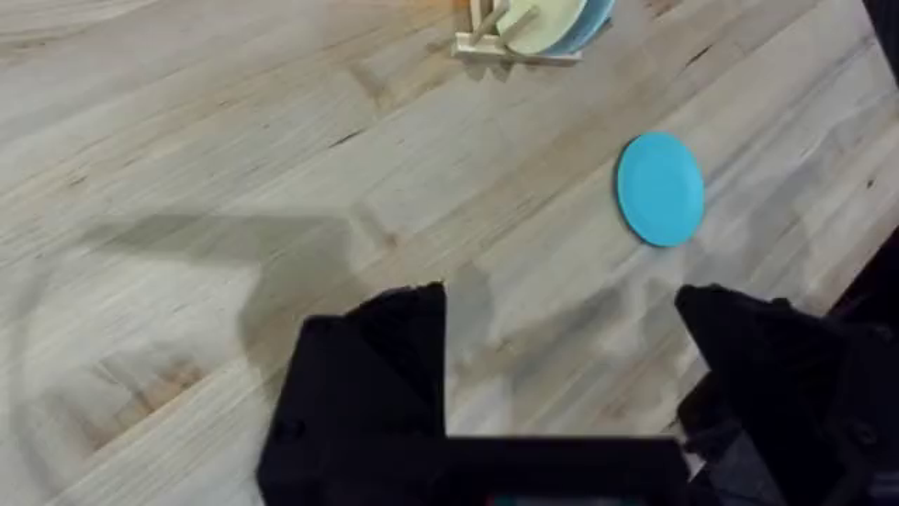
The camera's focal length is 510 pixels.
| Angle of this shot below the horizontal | 65° |
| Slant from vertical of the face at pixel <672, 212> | 86° |
